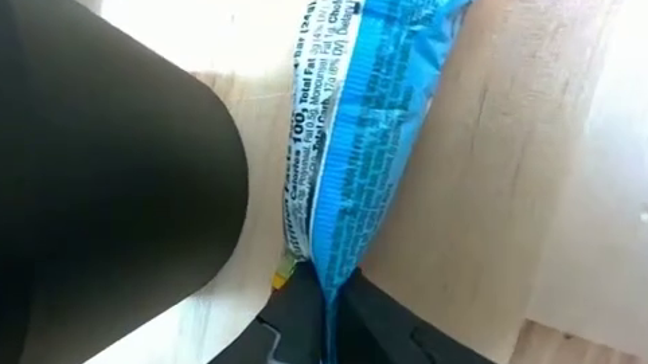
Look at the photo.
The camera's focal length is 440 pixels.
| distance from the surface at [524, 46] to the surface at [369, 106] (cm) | 4.0 |
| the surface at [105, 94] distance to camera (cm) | 7.5 |
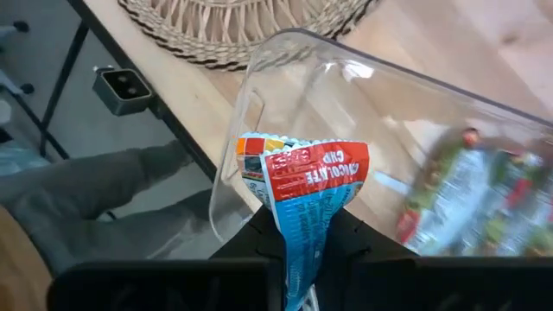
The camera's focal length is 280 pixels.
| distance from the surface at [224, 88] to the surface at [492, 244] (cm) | 28.0 |
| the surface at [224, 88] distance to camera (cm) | 31.0 |
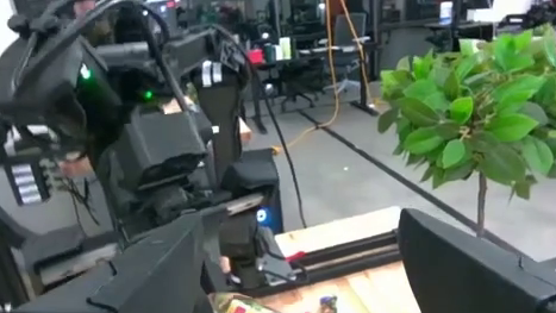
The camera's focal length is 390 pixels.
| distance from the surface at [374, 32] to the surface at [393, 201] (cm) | 274.1 |
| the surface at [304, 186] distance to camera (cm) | 304.1 |
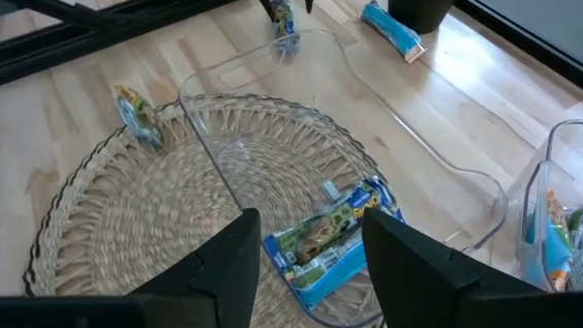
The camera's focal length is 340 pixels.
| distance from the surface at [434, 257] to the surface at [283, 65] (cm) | 44.6 |
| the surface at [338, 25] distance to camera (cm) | 53.4 |
